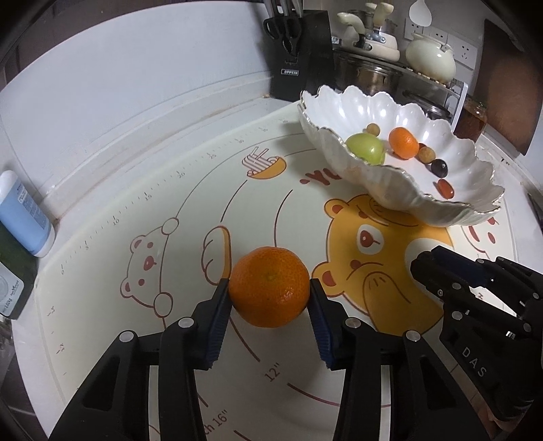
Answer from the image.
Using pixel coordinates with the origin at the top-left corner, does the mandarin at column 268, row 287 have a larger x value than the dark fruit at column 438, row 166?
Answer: no
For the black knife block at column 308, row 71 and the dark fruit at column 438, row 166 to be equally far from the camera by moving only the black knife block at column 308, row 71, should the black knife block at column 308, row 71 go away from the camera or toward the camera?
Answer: toward the camera
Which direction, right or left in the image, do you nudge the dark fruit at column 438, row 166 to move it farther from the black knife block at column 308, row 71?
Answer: right
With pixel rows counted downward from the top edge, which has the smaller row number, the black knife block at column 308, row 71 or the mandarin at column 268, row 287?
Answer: the black knife block
